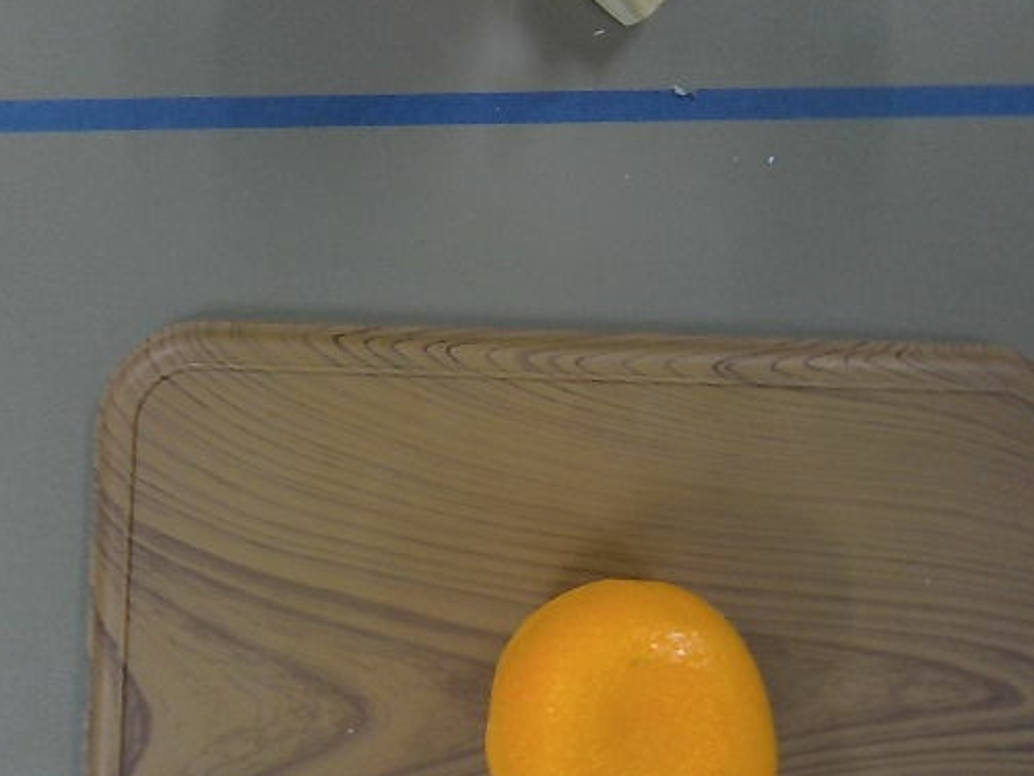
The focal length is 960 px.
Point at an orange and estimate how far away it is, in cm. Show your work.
Position in the image: (628, 710)
Edges: (490, 706), (768, 706)
Span in pixels = 768 − 490 = 278 px
True span ≈ 7.0 cm
Depth = focal length × true span / span in pixels = 960 × 7.0 / 278 = 24.2 cm
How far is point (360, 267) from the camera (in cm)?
30.3
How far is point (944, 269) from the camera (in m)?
0.306
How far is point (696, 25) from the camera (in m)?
0.305
